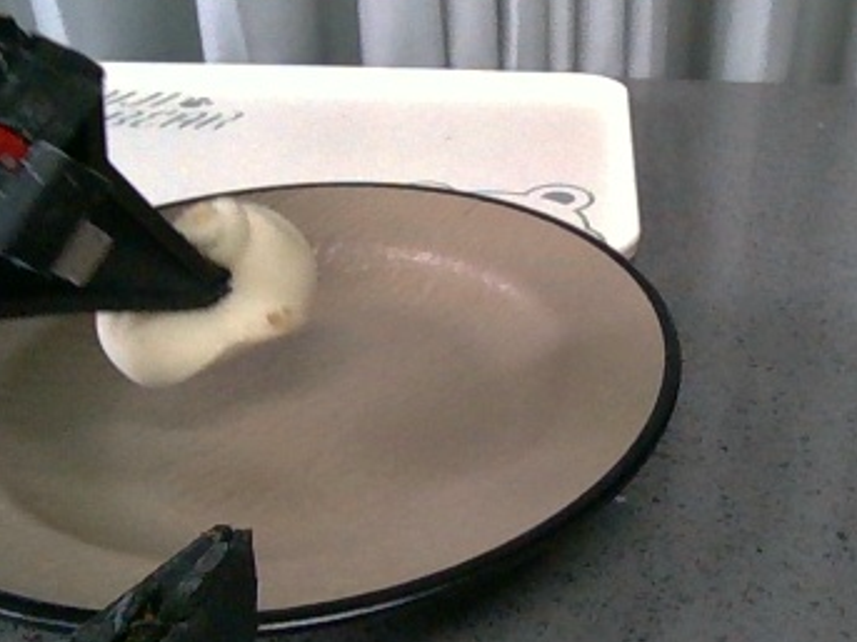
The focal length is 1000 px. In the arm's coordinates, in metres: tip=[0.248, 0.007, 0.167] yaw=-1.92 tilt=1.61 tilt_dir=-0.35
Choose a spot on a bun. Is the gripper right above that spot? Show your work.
Bun: pixel (236, 306)
Going straight down, the gripper lands: below the image
Offset right in the image: about -0.099 m
Offset up in the image: about 0.169 m
Image right, in the arm's axes = (cos(yaw), sin(yaw)) = (cos(-1.92), sin(-1.92)) = (-0.342, -0.940)
Image up, in the arm's axes = (-sin(yaw), cos(yaw)) = (0.940, -0.342)
Move = offset right * image right + offset up * image up = -0.099 * (-0.342, -0.940) + 0.169 * (0.940, -0.342) = (0.193, 0.035) m
Goal = tip + move = (0.248, 0.007) + (0.193, 0.035) = (0.441, 0.042) m
Length of the move = sqrt(0.193^2 + 0.035^2) = 0.196 m
Lined up (within 0.02 m)? 0.196 >= 0.02, so no
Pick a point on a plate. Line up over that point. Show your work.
Plate: pixel (411, 400)
Going straight down, the gripper lands: below the image
Offset right in the image: about -0.059 m
Offset up in the image: about 0.198 m
Image right, in the arm's axes = (cos(yaw), sin(yaw)) = (cos(-1.92), sin(-1.92)) = (-0.342, -0.940)
Image up, in the arm's axes = (-sin(yaw), cos(yaw)) = (0.940, -0.342)
Move = offset right * image right + offset up * image up = -0.059 * (-0.342, -0.940) + 0.198 * (0.940, -0.342) = (0.206, -0.012) m
Goal = tip + move = (0.248, 0.007) + (0.206, -0.012) = (0.454, -0.005) m
Length of the move = sqrt(0.206^2 + (-0.012)^2) = 0.206 m
Lined up before moving (within 0.02 m)? 0.206 >= 0.02, so no
